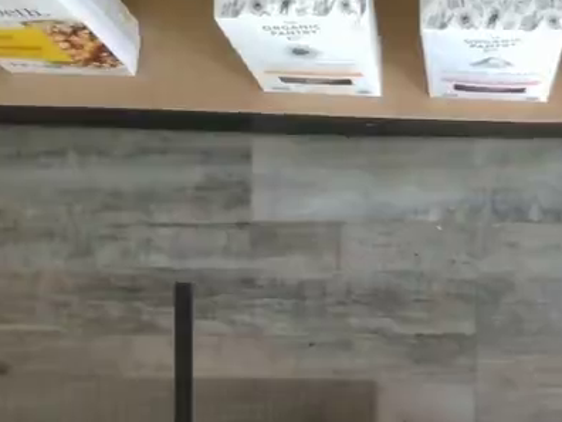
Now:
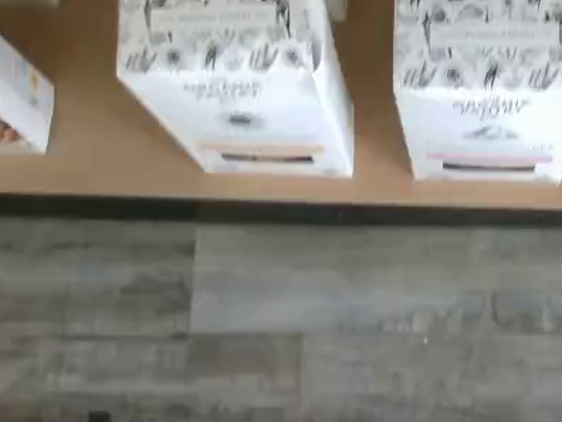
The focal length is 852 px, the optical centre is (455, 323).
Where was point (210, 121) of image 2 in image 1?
[277, 53]
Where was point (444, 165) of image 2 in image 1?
[455, 87]
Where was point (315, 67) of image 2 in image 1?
[362, 13]
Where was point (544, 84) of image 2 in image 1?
[532, 26]
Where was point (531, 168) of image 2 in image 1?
[523, 90]
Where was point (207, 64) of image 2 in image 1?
[282, 11]
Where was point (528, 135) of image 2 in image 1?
[520, 64]
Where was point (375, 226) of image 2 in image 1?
[398, 135]
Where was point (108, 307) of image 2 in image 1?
[186, 201]
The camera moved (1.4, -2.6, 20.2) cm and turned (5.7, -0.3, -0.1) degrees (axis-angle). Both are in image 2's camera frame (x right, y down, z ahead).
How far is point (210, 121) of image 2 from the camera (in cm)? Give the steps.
Same point in image 1: (277, 53)
Lens distortion: small
With the camera's turn undone = (277, 53) rotated by (-5.7, 0.3, 0.1) degrees = (287, 144)
Shift in x = 287 − 210 = 77 px
Pixels from centre = 287 − 455 = -168 px
Depth = (focal length × move right − pixels from centre × move ahead) / shift = (852 × 1.4 − (-168) × 20.2) / 77 = (1192.8 − (-3393.6)) / 77 = 4586.4 / 77 = 59.6 cm
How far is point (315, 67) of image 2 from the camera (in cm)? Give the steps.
Same point in image 1: (362, 13)
Lens distortion: small
With the camera's turn undone = (362, 13) rotated by (-5.7, 0.3, 0.1) degrees = (370, 106)
Shift in x = 370 − 315 = 55 px
Pixels from centre = 370 − 455 = -85 px
Depth = (focal length × move right − pixels from centre × move ahead) / shift = (852 × 1.4 − (-85) × 20.2) / 55 = (1192.8 − (-1717)) / 55 = 2909.8 / 55 = 52.9 cm
